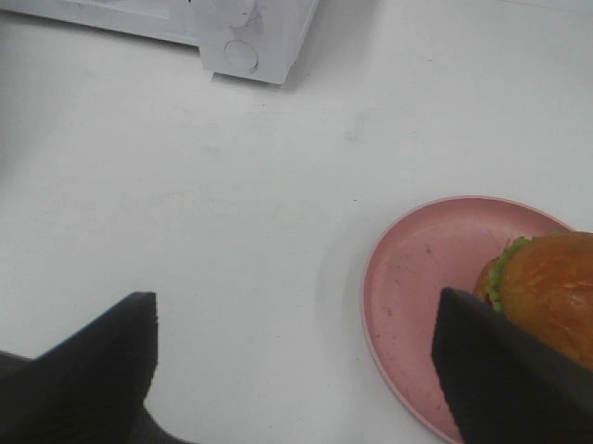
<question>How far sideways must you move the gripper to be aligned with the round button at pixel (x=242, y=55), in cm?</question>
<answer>left by 4.7 cm</answer>
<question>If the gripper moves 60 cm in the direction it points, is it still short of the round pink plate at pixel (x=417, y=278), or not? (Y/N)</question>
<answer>N</answer>
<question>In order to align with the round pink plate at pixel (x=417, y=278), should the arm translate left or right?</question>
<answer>right</answer>
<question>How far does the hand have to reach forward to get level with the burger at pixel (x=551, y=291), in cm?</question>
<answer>14.3 cm</answer>
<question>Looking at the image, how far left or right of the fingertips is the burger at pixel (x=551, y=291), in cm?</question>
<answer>right by 15.9 cm</answer>
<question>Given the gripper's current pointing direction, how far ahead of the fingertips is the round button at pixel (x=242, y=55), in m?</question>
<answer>0.399 m</answer>
